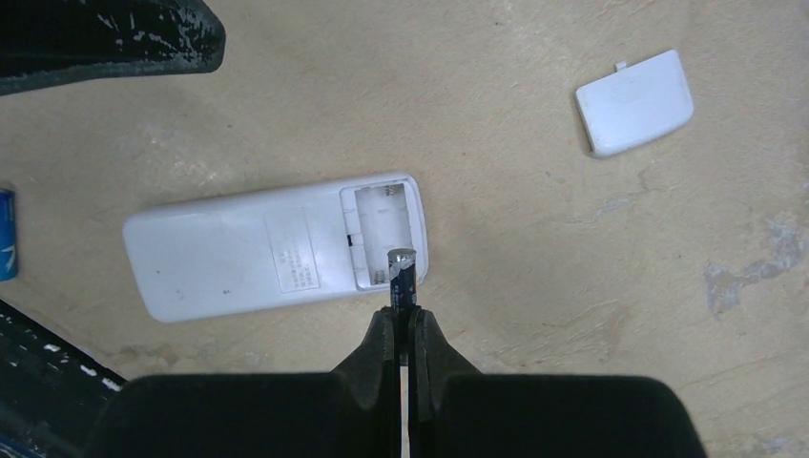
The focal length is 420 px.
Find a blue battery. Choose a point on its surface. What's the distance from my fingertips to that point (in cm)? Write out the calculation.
Where the fingertips would meet: pixel (406, 308), depth ~ 14.8 cm
Blue battery: pixel (7, 195), depth ~ 18.6 cm
Forward = object depth - fingertip depth = 18.6 - 14.8 = 3.8 cm
Right of the fingertips ~ -18.2 cm
Down from the fingertips ~ -4.4 cm
Distance = sqrt(forward**2 + right**2 + down**2) = sqrt(3.8**2 + (-18.2)**2 + (-4.4)**2) = 19.1 cm
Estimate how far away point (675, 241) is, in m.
0.211
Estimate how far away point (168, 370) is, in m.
0.216
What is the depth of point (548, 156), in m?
0.197
